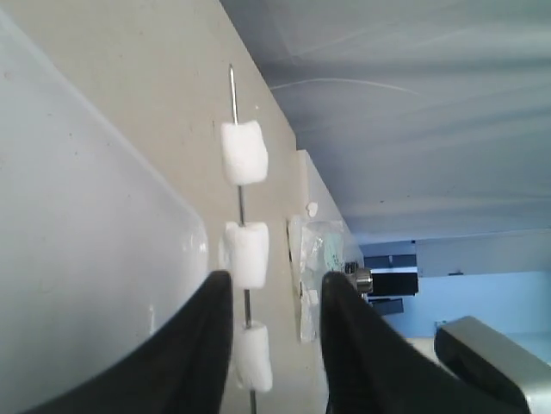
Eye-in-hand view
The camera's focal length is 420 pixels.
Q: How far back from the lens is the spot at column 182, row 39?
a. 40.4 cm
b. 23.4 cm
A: a
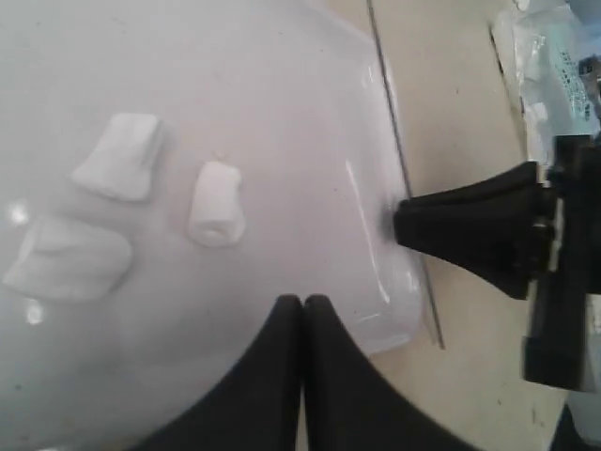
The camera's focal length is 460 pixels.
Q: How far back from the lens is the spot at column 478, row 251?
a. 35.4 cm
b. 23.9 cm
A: b
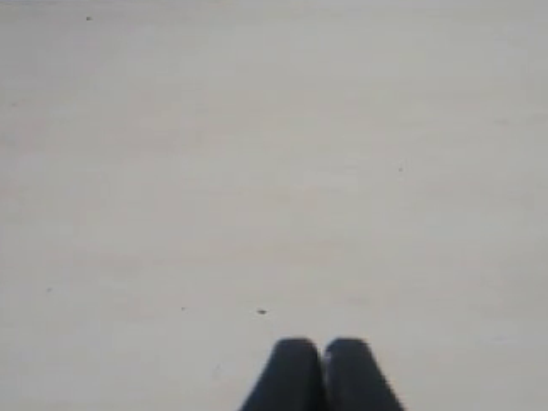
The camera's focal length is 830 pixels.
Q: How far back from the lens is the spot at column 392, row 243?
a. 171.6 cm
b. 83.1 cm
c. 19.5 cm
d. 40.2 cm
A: d
